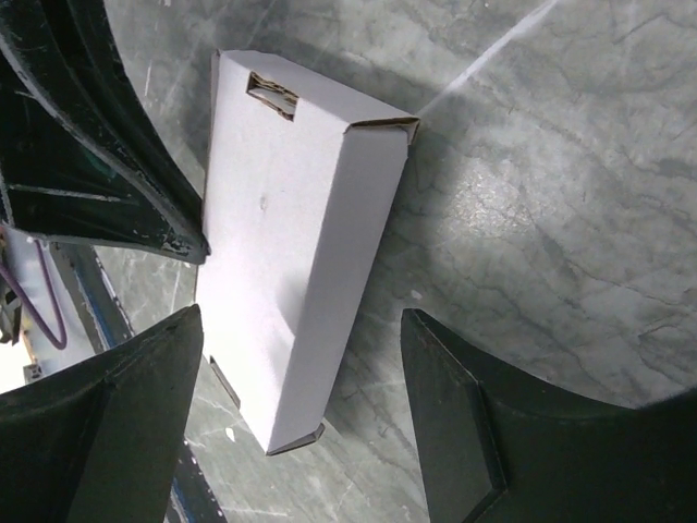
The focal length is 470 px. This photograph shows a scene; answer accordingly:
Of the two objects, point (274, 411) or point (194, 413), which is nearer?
point (274, 411)

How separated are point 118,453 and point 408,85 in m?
0.12

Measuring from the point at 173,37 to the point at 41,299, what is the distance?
1.926 ft

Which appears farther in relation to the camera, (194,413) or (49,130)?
(194,413)

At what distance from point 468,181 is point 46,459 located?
11.6 centimetres

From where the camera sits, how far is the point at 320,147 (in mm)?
130

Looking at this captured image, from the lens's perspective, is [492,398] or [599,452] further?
[492,398]

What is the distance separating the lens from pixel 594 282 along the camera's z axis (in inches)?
4.60

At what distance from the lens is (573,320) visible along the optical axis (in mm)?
122

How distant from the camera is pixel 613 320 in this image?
11.5 centimetres

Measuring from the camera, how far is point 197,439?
32.3 cm

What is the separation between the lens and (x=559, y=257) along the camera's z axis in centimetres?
12.2

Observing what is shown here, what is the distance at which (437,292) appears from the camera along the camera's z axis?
0.494 feet

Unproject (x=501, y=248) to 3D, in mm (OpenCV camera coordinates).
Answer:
(42, -3, 132)

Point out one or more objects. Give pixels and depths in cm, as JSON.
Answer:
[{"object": "box", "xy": [296, 196], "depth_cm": 14.2}]

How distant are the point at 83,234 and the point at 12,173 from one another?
3.6cm

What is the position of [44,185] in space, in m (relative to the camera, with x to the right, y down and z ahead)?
(-0.123, -0.031, 0.183)

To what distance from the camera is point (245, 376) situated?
0.18 meters
